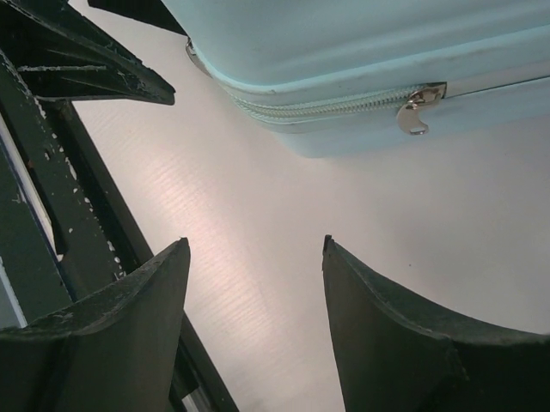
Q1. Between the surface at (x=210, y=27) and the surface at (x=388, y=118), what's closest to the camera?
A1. surface at (x=210, y=27)

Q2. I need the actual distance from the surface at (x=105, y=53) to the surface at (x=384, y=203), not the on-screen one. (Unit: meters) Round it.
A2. 0.20

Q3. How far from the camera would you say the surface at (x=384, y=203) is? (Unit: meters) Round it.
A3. 0.27

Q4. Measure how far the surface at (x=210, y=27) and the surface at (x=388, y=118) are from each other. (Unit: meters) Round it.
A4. 0.10

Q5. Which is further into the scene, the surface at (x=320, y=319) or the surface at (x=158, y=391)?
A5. surface at (x=320, y=319)

